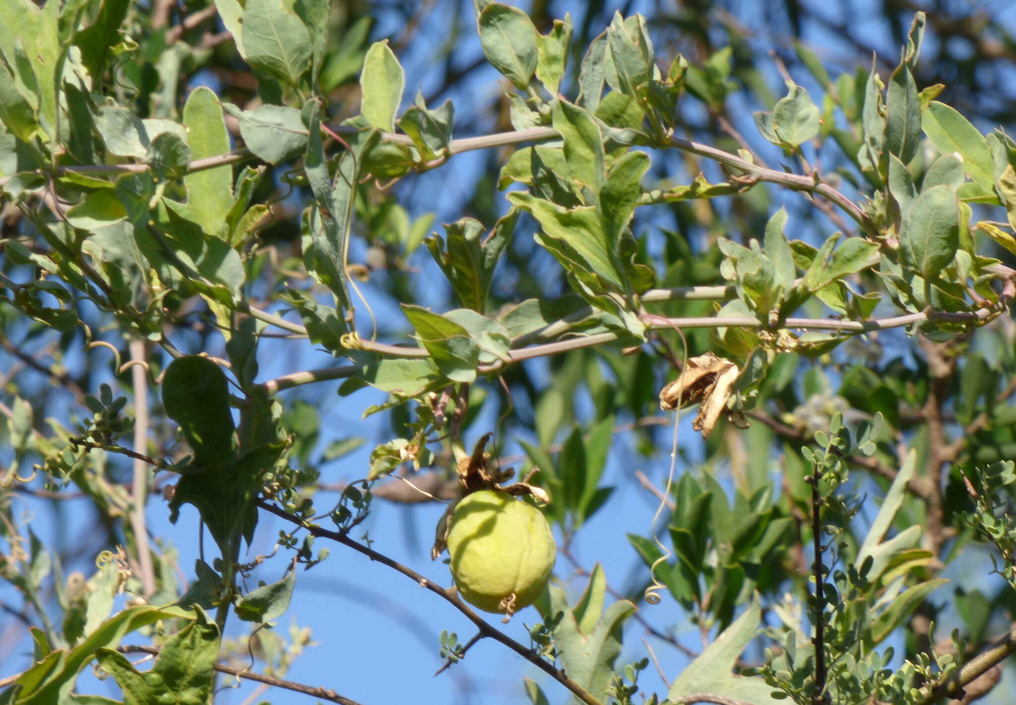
Prompt: Compute the depth of the yellow-green fruit at (500, 552) in camera coordinates. Report lengths in meters.
Response: 0.543

Prompt: Quick one: depth of pixel (39, 302), in meters?
Response: 0.566

Prompt: If I drew a straight line from the elongated green leaf at (201, 147) to the yellow-green fruit at (500, 552), how long would it be, in meters?
Response: 0.174

Prompt: Estimate the distance between the camera and the elongated green leaf at (201, 147). Report lengths in meters.
Response: 0.556

